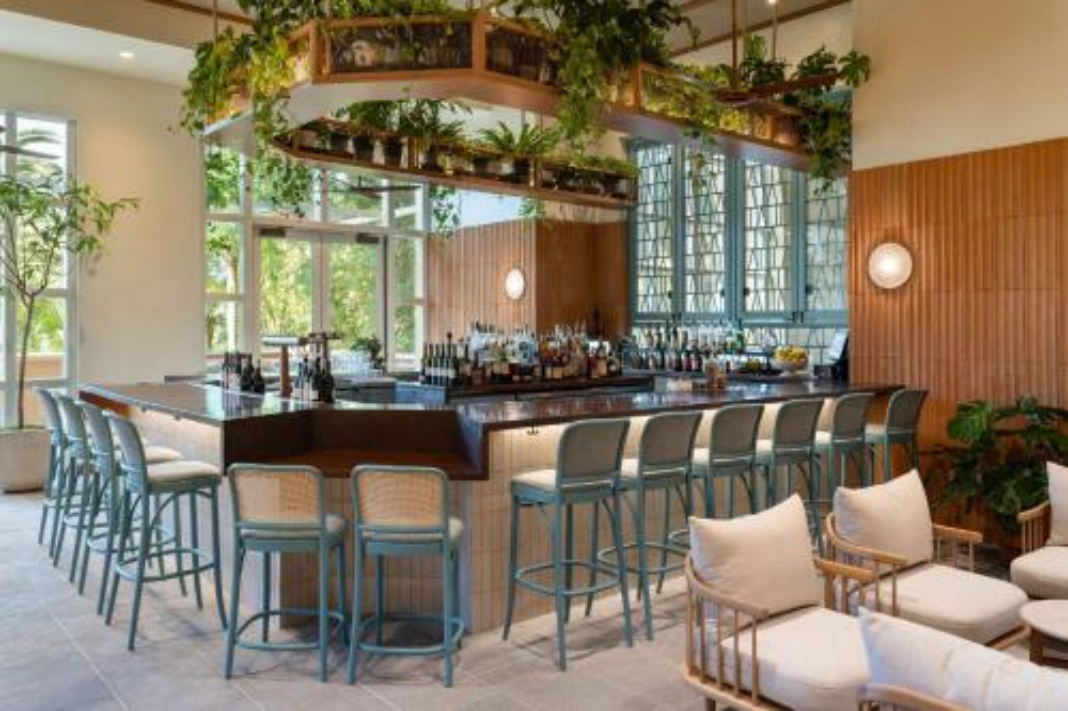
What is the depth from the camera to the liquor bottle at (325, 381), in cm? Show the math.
Edge pixels: (325, 359), (325, 403)
Physical span parallel to the image plane ≈ 24.7 cm
Apparent span = 403 - 359 = 44 px
Focal length ≈ 890 px
Distance = focal length · physical span / apparent span = 890 · 24.7 / 44 = 499.6 cm
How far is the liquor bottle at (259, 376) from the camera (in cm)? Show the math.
Edge pixels: (258, 362), (258, 394)
Physical span parallel to the image plane ≈ 20.4 cm
Apparent span = 394 - 362 = 32 px
Distance = focal length · physical span / apparent span = 890 · 20.4 / 32 = 567.4 cm
